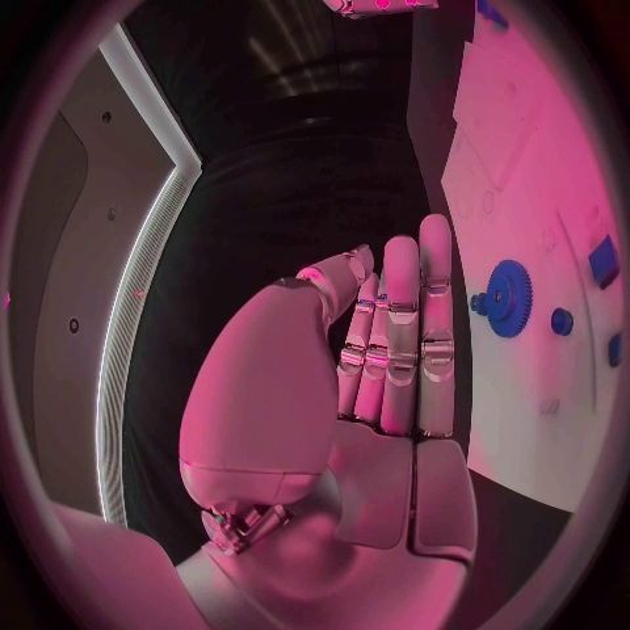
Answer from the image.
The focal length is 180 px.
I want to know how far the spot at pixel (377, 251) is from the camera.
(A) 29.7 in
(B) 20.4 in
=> A
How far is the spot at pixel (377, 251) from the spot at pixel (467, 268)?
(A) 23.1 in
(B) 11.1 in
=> A
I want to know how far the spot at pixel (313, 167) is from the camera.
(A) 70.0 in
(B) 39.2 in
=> B
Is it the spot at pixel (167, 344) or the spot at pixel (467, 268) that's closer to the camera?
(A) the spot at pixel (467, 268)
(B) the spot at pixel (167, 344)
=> A
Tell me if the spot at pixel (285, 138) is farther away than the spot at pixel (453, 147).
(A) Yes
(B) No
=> A
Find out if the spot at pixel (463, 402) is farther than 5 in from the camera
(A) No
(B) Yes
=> B
